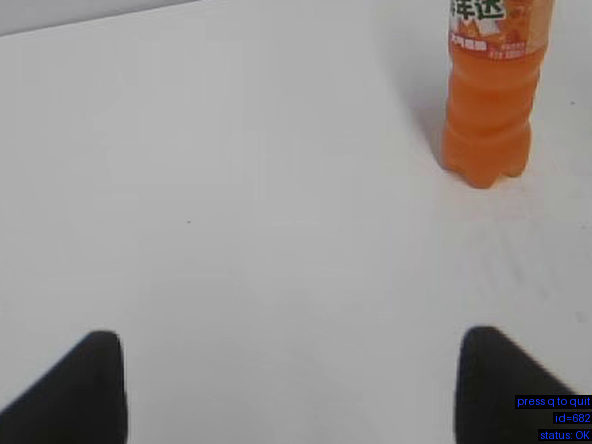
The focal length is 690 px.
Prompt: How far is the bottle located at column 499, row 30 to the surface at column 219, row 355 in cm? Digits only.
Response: 25.4

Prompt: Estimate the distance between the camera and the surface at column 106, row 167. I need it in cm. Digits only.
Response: 55.7

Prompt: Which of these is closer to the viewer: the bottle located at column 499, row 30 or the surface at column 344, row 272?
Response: bottle located at column 499, row 30

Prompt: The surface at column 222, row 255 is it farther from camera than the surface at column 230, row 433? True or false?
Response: True.

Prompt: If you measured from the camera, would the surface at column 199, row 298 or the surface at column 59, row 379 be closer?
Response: surface at column 59, row 379

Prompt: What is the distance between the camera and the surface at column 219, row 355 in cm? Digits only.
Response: 43.0

